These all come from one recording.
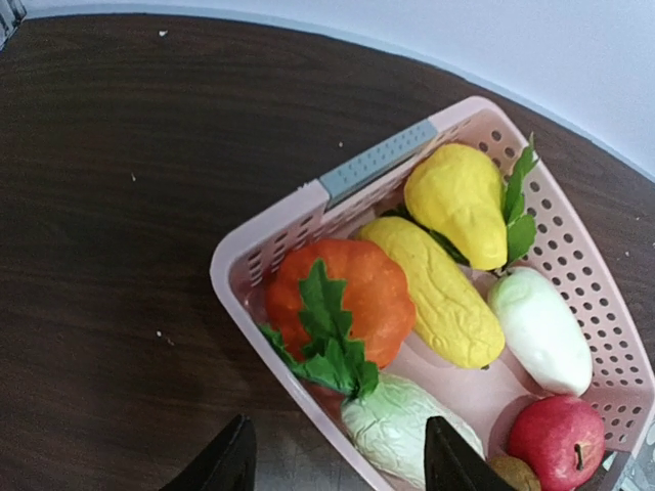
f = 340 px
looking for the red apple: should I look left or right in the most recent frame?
Right.
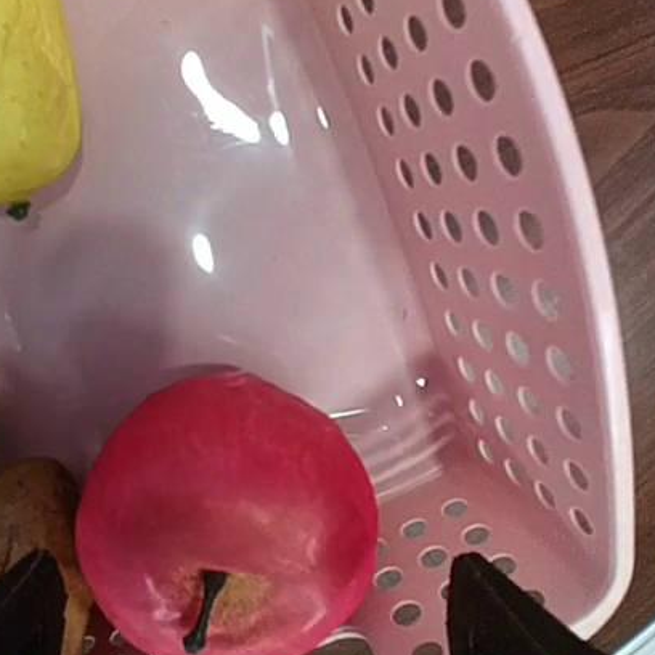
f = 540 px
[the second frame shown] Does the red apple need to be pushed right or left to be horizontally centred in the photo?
Right.
